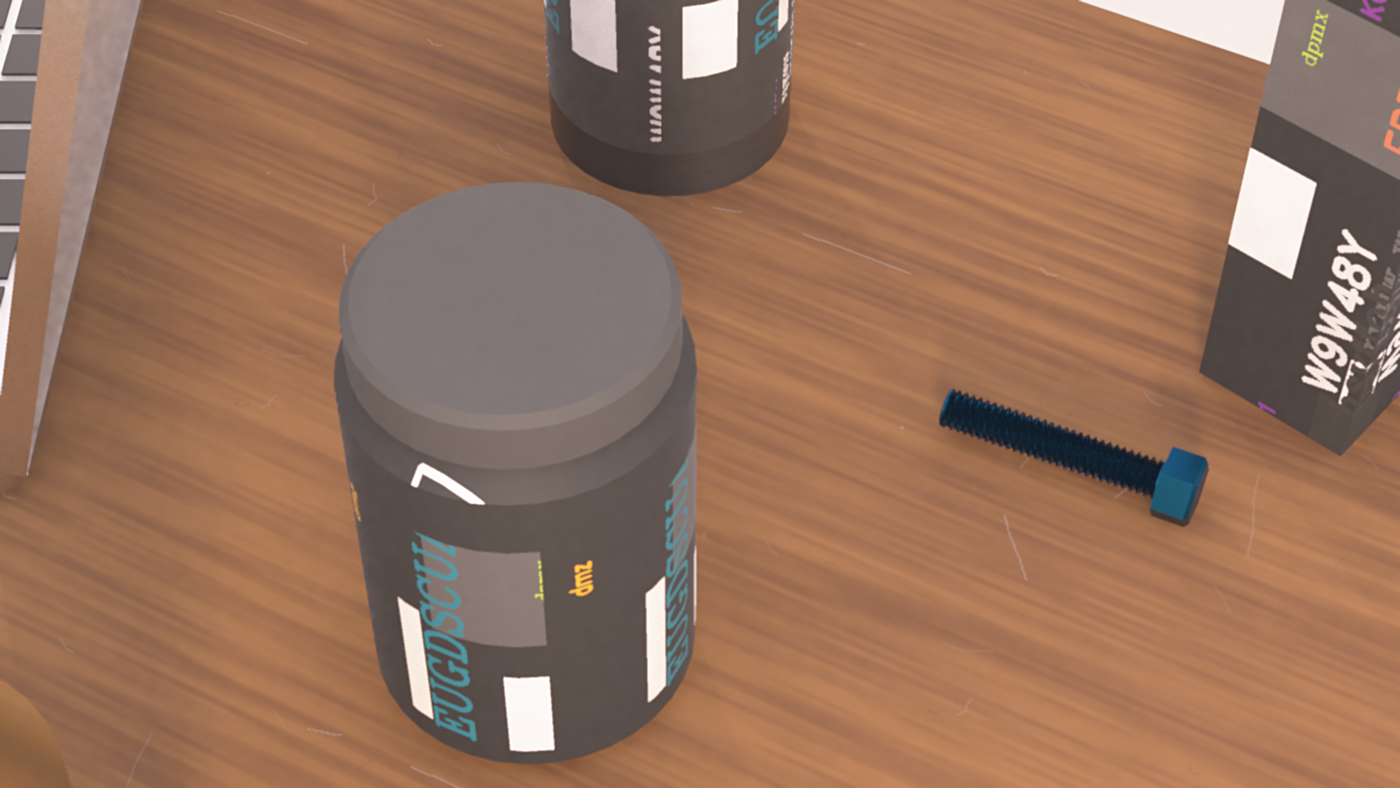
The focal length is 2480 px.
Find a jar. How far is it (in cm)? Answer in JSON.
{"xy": [522, 468], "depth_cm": 45.8}
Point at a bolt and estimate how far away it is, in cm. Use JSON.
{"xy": [1085, 454], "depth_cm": 57.9}
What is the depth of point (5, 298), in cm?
60.9
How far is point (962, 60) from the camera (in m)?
0.687
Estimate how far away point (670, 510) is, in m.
0.490
